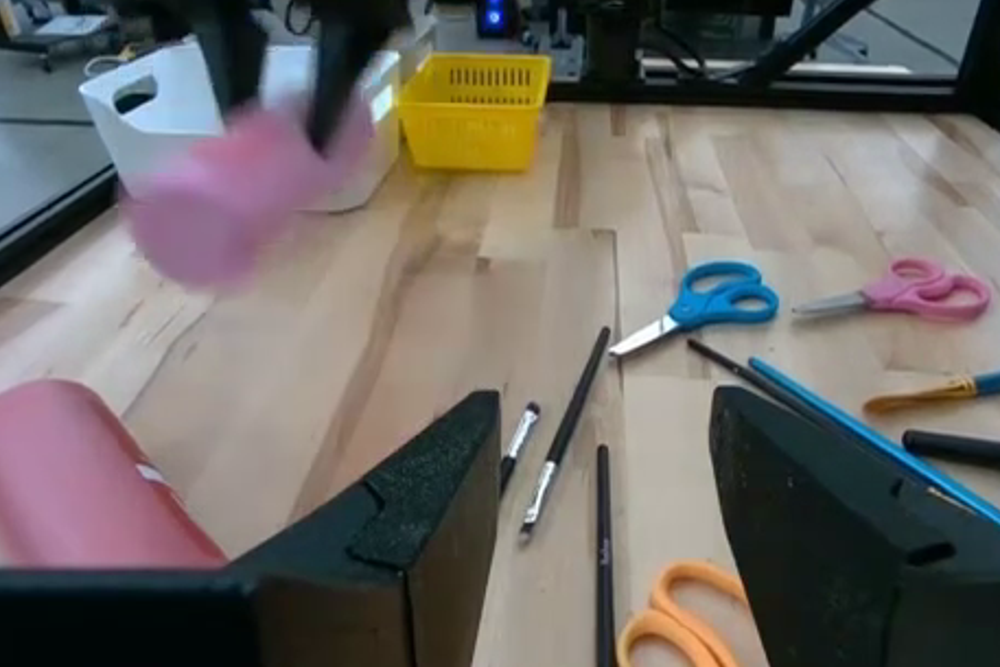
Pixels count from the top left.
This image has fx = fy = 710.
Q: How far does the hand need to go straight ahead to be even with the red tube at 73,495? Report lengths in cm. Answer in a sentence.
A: The remaining forward travel before the fingers are even with the red tube at 73,495 is 8.5 cm.
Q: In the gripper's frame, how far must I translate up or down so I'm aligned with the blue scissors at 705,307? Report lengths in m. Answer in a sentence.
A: The up/down move of the end effector in its own frame that lines it up with the blue scissors at 705,307 is 0.085 m down.
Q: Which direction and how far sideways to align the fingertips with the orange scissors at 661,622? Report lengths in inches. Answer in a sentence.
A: The arm's lateral step to align the jaws with the orange scissors at 661,622 is 1.1 in right.
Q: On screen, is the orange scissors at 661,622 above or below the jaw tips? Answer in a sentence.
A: The orange scissors at 661,622 appears below the jaw tips in the picture.
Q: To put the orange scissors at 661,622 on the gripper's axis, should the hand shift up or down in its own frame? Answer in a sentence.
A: To aim directly at the orange scissors at 661,622, the end effector must shift, in its own frame, down.
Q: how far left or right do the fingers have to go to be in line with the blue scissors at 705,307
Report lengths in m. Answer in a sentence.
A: The side offset from the fingertips to the blue scissors at 705,307 works out to 0.078 m right.
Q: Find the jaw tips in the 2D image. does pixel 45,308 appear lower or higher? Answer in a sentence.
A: Pixel 45,308 is higher in the 2D image.
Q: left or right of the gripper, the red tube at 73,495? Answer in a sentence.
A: Measured against the claw, the red tube at 73,495 lies left.
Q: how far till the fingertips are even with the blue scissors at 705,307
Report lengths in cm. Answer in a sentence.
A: The blue scissors at 705,307 lies ahead of the gripper tips, along the gripper axis, by 26.9 cm.
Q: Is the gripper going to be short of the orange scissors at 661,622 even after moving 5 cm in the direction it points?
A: yep
